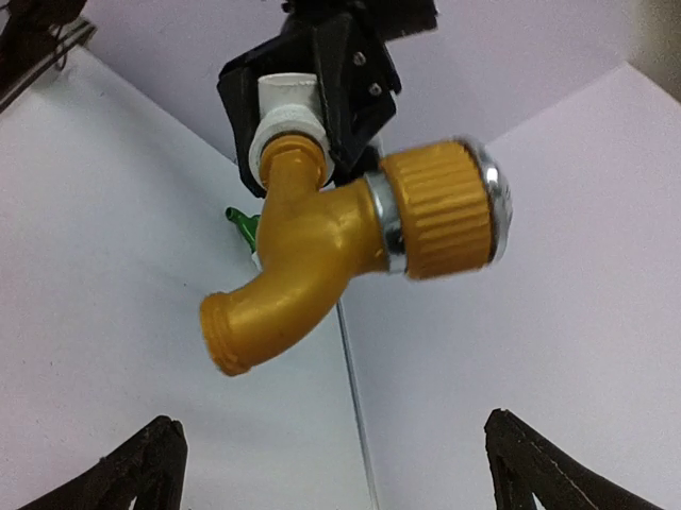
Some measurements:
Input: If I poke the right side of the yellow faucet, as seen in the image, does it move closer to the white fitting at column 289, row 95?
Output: yes
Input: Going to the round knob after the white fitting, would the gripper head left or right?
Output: right
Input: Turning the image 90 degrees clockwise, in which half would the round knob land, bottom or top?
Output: bottom
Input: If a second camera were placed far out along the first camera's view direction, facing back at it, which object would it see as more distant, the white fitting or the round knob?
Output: the round knob
